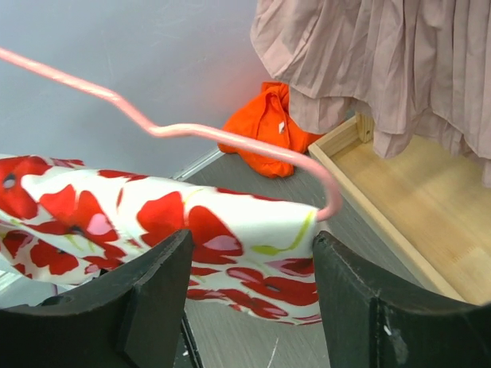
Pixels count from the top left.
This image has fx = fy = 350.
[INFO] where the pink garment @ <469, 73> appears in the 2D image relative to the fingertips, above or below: above
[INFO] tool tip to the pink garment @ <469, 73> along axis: 215 mm
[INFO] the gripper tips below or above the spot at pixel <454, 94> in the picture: below
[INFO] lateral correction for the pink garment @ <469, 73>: right
